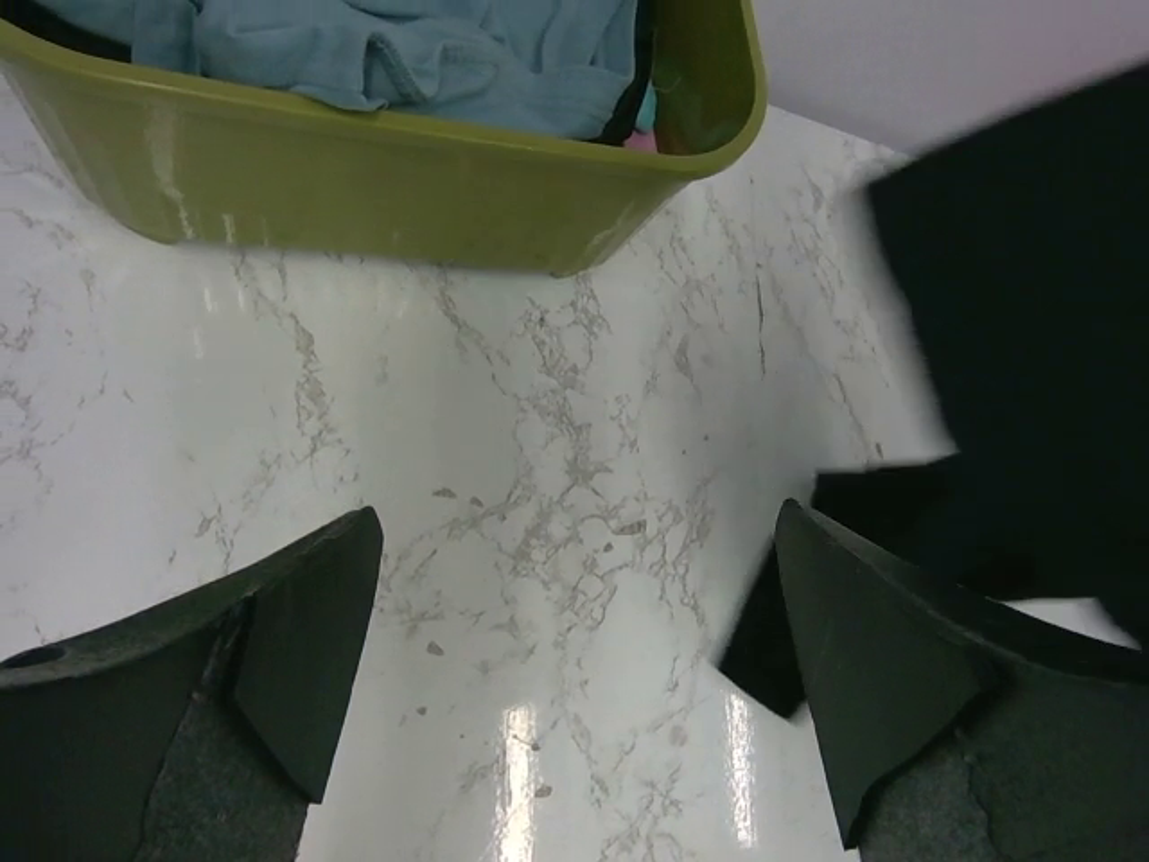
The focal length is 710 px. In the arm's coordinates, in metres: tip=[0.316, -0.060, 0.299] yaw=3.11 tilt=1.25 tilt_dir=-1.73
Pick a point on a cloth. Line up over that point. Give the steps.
Cloth: at (544, 67)
Going straight down, the gripper lands at: (397, 623)
Offset right in the image: about 0.039 m
Offset up in the image: about 0.298 m
Image right, in the arm's axes = (cos(yaw), sin(yaw)) = (cos(3.11), sin(3.11)) = (-1.000, 0.032)
Image up, in the arm's axes = (-sin(yaw), cos(yaw)) = (-0.032, -1.000)
Move = offset right * image right + offset up * image up = 0.039 * (-1.000, 0.032) + 0.298 * (-0.032, -1.000) = (-0.049, -0.297) m
New position = tip + move = (0.316, -0.060) + (-0.049, -0.297) = (0.267, -0.357) m
Distance to move = sqrt((-0.049)^2 + (-0.297)^2) = 0.301 m
Already lined up (within 0.02 m)? 0.301 >= 0.02, so no
